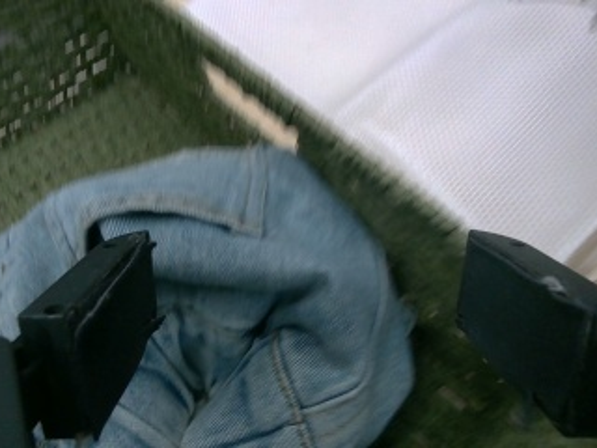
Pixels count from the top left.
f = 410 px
Taking depth into account, the green basket seen at 21,103 and the spot at pixel 592,176 are forty-one centimetres apart.
The green basket seen at 21,103 has a depth from the camera of thirty centimetres.
Measured from the camera, the spot at pixel 463,404 sits behind the spot at pixel 277,267 by four centimetres.
Of the spot at pixel 49,129 and the spot at pixel 383,312, nearest the camera position is the spot at pixel 383,312.
